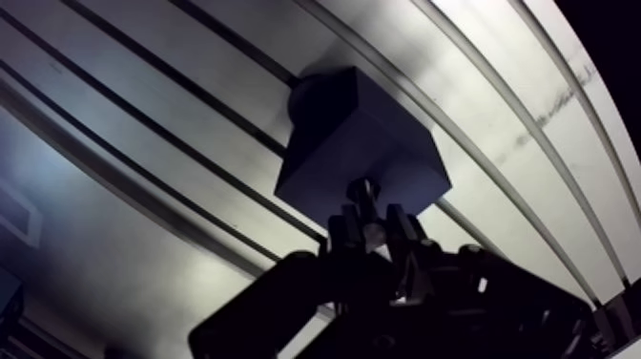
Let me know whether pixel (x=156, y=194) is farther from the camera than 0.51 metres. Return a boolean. false
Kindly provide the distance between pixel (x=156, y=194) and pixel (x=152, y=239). roughly 0.050 metres
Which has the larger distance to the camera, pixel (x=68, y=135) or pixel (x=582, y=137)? pixel (x=68, y=135)
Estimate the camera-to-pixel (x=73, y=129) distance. roughly 0.287 metres
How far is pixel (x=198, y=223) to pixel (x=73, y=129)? roughly 0.152 metres
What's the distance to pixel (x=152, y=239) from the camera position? roughly 0.335 metres
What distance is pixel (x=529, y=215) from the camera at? roughly 0.296 metres
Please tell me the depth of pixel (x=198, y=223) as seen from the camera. roughly 0.333 metres
